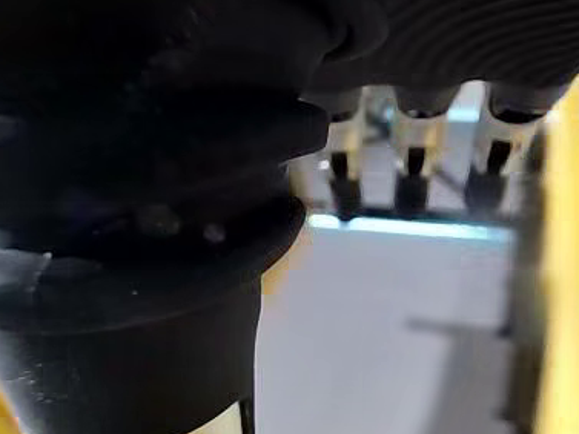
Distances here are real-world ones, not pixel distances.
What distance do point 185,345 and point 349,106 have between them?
0.246ft

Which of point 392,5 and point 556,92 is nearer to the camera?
point 392,5

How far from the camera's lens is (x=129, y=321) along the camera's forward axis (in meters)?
0.07

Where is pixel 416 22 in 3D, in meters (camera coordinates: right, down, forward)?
(0.022, -0.033, 0.080)

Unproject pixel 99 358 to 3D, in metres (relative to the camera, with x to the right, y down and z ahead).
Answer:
(-0.029, 0.022, 0.075)

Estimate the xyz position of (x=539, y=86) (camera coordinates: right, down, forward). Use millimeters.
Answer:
(53, -28, 96)

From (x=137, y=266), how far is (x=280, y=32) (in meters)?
0.04

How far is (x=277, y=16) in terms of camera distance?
62 mm

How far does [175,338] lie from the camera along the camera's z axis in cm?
7.7

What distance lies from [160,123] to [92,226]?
0.053 feet

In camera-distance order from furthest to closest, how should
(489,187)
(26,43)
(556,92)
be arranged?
(489,187) → (556,92) → (26,43)

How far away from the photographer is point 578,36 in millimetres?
80

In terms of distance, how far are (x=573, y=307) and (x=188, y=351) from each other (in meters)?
0.41

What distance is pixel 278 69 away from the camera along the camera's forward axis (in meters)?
0.07

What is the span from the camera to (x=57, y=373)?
0.250ft

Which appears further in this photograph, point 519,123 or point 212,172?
point 519,123

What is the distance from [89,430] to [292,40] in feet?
0.24

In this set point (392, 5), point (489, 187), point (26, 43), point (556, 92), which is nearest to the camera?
point (26, 43)

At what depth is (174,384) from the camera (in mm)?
81

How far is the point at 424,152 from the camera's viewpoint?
0.15 metres

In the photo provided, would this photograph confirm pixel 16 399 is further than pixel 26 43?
Yes

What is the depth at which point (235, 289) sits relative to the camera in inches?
3.00
